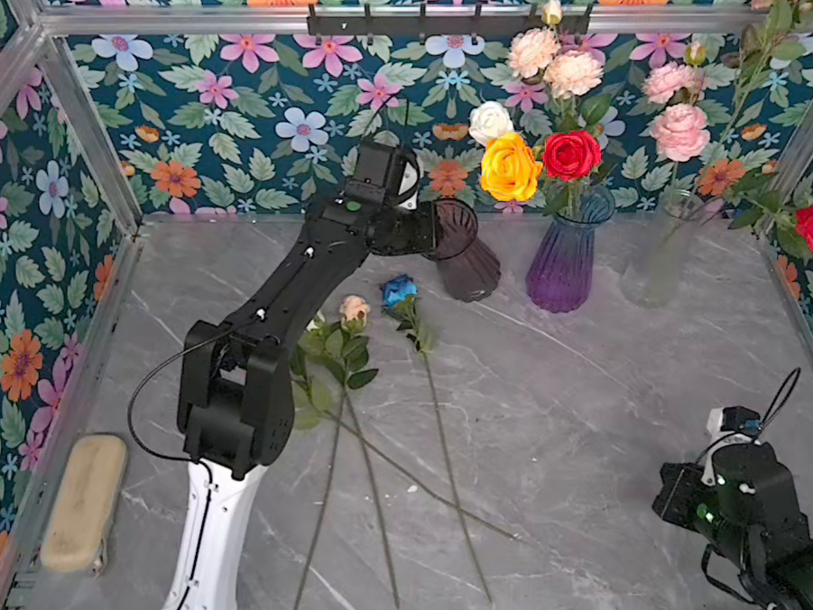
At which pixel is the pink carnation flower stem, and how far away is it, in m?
(680, 124), 0.874 m
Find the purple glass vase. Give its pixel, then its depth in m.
(561, 272), 1.020 m
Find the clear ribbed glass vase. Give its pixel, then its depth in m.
(668, 255), 1.027 m
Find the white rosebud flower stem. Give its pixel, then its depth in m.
(488, 119), 0.745 m
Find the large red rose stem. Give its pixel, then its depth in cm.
(572, 156), 69.4 cm
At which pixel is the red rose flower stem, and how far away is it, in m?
(808, 231), 0.716 m
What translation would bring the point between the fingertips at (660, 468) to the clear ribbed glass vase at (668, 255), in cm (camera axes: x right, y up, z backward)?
8.7, 27.3, -20.3
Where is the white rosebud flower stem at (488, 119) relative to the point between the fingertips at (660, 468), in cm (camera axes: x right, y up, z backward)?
-22.4, 41.6, 7.9
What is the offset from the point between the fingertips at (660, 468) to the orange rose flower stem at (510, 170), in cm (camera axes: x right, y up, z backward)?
-20.6, 35.2, 12.4
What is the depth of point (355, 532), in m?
0.87
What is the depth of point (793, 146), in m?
1.12
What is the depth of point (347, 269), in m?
0.71
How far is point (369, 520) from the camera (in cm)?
87.6
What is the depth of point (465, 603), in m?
0.81
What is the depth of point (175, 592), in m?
0.64
